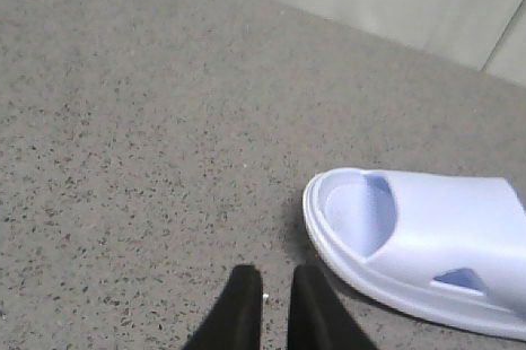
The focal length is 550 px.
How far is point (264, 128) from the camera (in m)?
0.402
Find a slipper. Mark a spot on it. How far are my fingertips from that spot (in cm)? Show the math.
Where the fingertips would meet: pixel (277, 305), depth ≈ 11.6 cm
Slipper: pixel (448, 251), depth ≈ 29.6 cm
Ahead = object depth - fingertip depth = 29.6 - 11.6 = 18.0 cm
Right of the fingertips ≈ 9.0 cm
Down from the fingertips ≈ 2.2 cm
Distance = √(ahead² + right² + down²) = √(18.0² + 9.0² + 2.2²) = 20.2 cm
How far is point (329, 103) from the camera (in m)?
0.460
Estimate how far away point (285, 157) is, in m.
0.384
